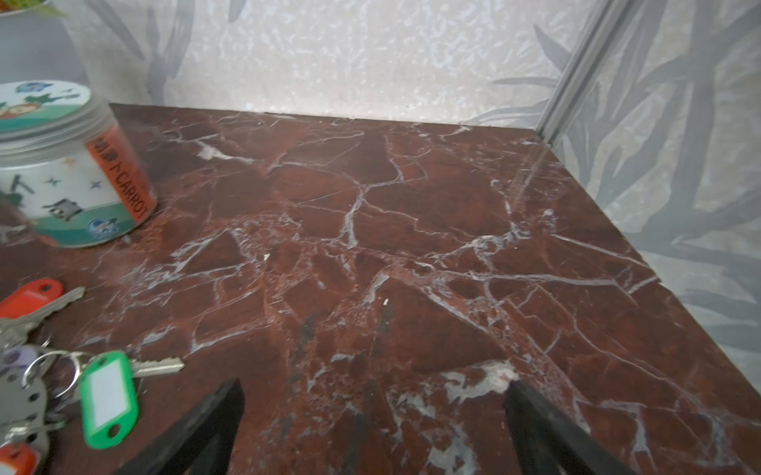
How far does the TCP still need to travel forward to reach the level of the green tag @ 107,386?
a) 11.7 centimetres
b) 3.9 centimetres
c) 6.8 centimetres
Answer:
b
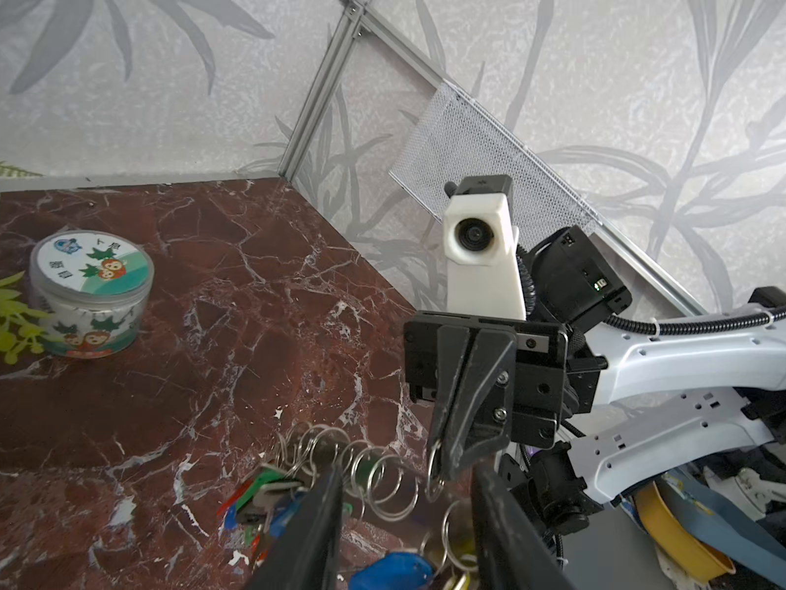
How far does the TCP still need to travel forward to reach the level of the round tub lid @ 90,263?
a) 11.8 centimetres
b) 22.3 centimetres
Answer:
b
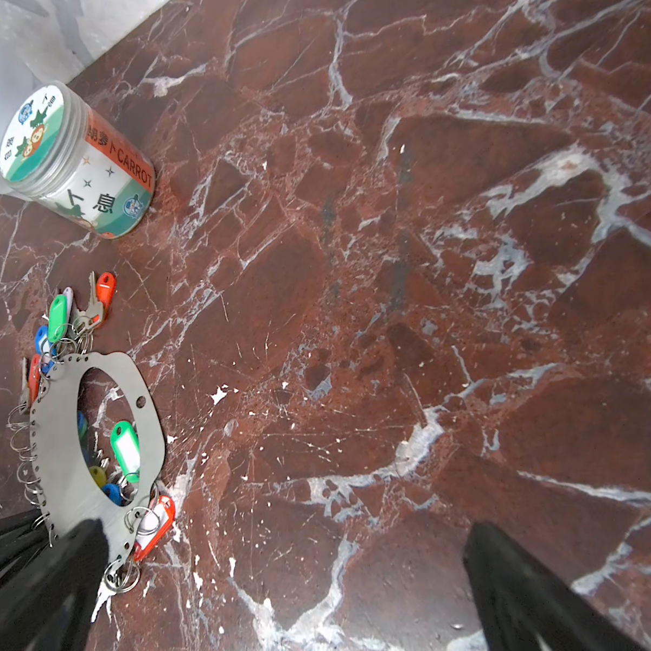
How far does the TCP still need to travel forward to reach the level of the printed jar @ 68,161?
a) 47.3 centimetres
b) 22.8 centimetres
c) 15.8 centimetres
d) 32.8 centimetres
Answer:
b
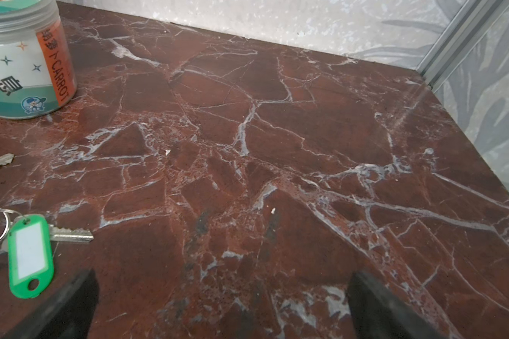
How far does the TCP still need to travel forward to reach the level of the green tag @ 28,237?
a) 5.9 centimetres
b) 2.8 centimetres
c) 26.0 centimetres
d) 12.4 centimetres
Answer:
a
